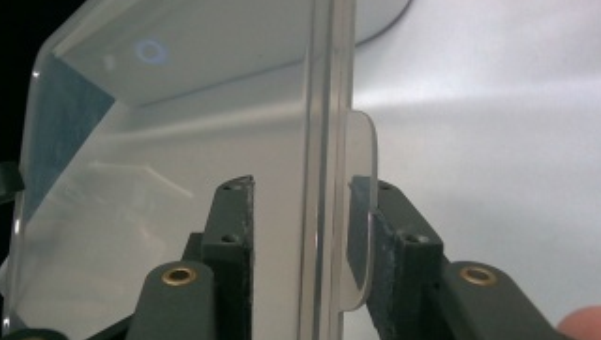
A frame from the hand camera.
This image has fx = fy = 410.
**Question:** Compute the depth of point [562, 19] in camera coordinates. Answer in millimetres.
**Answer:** 150 millimetres.

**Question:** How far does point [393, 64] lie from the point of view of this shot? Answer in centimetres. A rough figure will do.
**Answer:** 19 centimetres.

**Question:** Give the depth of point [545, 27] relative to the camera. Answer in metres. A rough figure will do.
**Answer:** 0.15 metres.

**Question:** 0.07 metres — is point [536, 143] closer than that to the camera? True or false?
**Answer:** False.

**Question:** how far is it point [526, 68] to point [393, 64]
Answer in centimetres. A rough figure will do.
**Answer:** 6 centimetres.

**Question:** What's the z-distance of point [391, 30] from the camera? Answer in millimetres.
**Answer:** 208 millimetres.

